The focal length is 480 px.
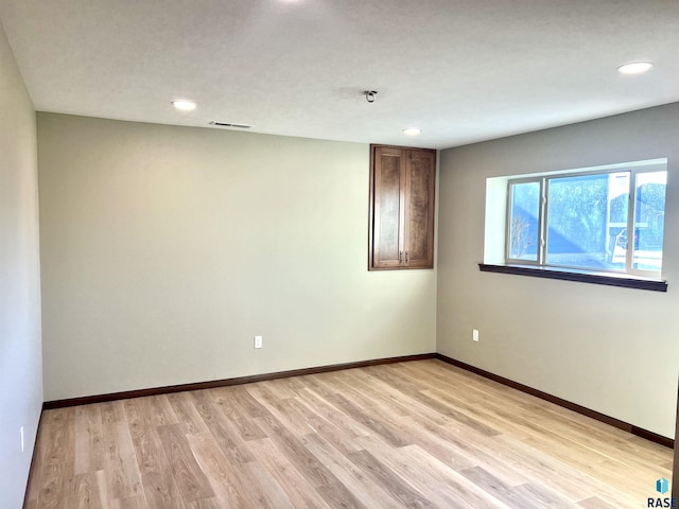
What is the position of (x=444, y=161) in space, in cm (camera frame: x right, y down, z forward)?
(115, -102, 531)

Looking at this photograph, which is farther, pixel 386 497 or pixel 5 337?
pixel 386 497

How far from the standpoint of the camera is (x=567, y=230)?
4.17m

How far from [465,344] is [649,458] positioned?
2139mm

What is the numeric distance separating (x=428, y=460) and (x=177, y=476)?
4.99 feet

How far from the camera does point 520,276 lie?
14.5 feet

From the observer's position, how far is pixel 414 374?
16.0ft

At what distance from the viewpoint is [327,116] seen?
369 centimetres

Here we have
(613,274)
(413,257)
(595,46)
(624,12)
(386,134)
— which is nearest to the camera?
(624,12)

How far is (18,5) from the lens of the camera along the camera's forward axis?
187cm

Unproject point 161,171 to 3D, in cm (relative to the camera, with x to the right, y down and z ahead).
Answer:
(-150, -70, 410)

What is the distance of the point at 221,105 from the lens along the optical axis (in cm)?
340

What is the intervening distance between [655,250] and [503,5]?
2485 millimetres

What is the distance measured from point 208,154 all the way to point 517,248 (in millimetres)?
3053

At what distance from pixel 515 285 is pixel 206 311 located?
111 inches

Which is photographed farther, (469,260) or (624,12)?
(469,260)

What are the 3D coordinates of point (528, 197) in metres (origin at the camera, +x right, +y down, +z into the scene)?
(1.79, -0.54, 4.59)

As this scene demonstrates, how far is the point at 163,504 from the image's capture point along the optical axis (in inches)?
100

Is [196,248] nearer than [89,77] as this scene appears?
No

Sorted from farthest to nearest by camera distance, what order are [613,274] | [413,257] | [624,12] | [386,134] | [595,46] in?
[413,257] > [386,134] > [613,274] > [595,46] > [624,12]

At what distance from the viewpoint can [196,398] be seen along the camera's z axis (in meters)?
4.11

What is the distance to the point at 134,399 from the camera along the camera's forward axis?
4062 millimetres

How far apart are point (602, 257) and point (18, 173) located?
4050mm
